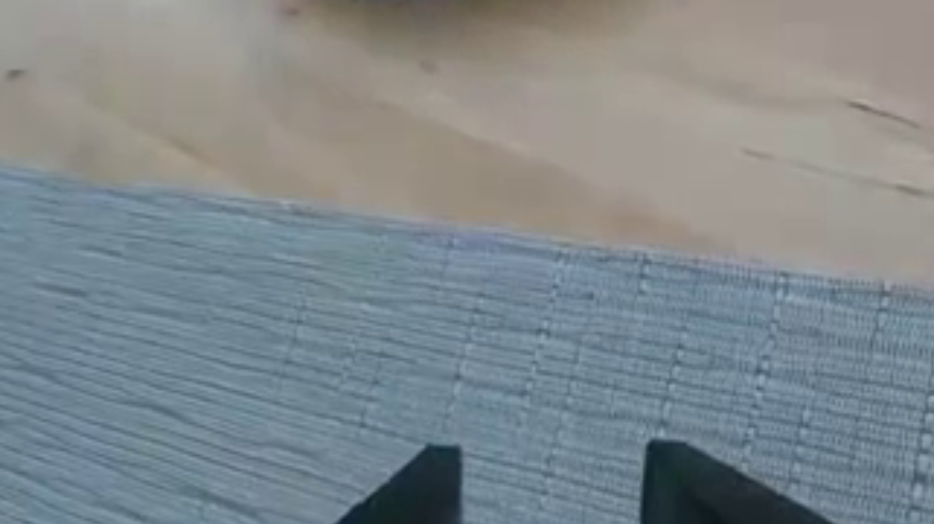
Straight-line range from the fingertips to the placemat at (251,432): 176 millimeters.
